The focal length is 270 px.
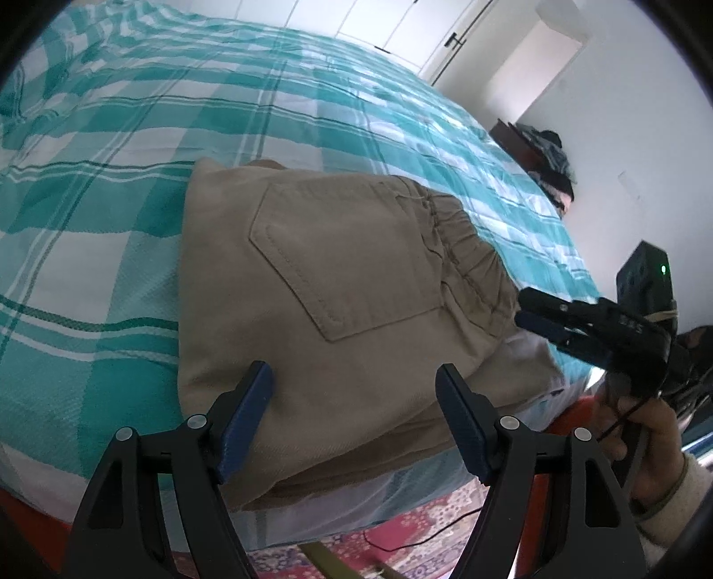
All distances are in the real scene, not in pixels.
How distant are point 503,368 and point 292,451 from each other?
0.17 metres

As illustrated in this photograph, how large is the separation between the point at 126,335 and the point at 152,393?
39 mm

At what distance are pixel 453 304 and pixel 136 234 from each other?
246 mm

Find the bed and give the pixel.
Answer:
(90, 214)

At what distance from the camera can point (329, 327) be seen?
0.451 ft

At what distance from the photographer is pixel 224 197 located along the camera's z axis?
0.535ft

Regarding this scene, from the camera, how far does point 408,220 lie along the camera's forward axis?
0.22 metres

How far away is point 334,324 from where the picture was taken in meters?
0.14

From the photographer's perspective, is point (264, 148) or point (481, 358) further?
point (264, 148)

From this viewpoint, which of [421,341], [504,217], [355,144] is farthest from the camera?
[504,217]

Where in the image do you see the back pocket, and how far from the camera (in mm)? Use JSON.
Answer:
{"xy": [347, 259], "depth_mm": 166}

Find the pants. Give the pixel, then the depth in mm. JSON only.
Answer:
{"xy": [339, 303], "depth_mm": 147}

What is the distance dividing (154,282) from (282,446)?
0.13 metres

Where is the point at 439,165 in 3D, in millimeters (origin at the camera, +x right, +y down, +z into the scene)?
(158, -233, 443)

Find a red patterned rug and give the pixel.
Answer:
[428, 526]

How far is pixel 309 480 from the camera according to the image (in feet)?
0.35

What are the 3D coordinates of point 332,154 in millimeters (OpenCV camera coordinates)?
(-25, -177, 315)

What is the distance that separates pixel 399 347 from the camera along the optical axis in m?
0.15

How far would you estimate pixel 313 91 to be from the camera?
0.41 meters

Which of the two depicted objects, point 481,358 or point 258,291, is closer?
point 258,291

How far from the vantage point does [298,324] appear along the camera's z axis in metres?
0.13
